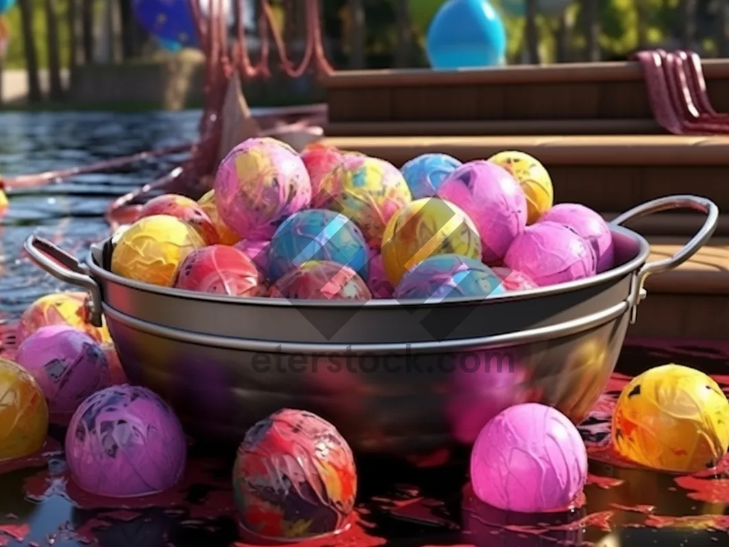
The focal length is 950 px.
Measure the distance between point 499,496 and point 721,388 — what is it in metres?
1.17

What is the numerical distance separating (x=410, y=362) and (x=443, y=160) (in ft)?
3.07

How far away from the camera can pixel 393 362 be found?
6.73ft

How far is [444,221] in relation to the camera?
2265 millimetres

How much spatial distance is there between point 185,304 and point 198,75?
2904 cm

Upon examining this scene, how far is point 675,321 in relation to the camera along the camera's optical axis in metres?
3.58

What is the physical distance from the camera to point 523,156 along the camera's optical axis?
2768mm

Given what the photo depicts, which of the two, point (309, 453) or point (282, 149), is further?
point (282, 149)

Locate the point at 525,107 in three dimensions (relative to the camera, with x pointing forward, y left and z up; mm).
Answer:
(5189, -883, 907)

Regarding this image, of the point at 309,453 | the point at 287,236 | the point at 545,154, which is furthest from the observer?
the point at 545,154

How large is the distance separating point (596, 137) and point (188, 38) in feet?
44.5

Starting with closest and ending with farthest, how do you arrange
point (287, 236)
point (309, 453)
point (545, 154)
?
point (309, 453)
point (287, 236)
point (545, 154)

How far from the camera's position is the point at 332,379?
2.07 m

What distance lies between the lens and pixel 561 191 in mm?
4334

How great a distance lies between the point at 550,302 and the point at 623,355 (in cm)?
133

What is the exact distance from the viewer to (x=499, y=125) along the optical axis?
5.13 m

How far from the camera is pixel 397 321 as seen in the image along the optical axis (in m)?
2.02

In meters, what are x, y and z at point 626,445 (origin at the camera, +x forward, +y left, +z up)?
(2.35, -0.65, -0.43)

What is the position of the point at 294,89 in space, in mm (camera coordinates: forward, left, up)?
(28663, 2099, 5527)

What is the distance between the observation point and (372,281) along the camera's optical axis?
238 cm

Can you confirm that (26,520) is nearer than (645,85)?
Yes

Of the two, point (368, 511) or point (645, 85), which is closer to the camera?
point (368, 511)

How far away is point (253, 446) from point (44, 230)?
4873 mm
